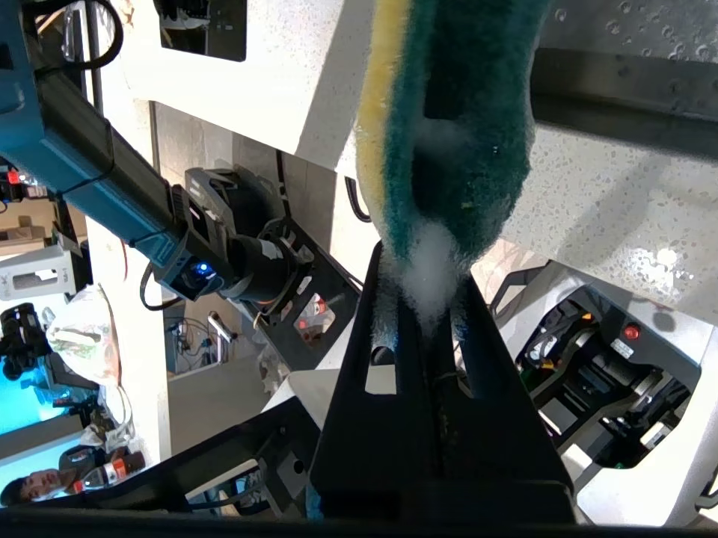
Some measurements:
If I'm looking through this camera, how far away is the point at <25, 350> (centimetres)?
The depth is 193.8cm.
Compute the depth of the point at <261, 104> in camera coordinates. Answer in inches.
It's 26.8in away.
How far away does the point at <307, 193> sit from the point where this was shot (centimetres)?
207.9cm.
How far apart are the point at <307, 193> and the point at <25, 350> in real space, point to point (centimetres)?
Close to 129.1cm.
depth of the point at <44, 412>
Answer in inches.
Depth: 141.1in.
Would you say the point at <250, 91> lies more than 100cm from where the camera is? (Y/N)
N.
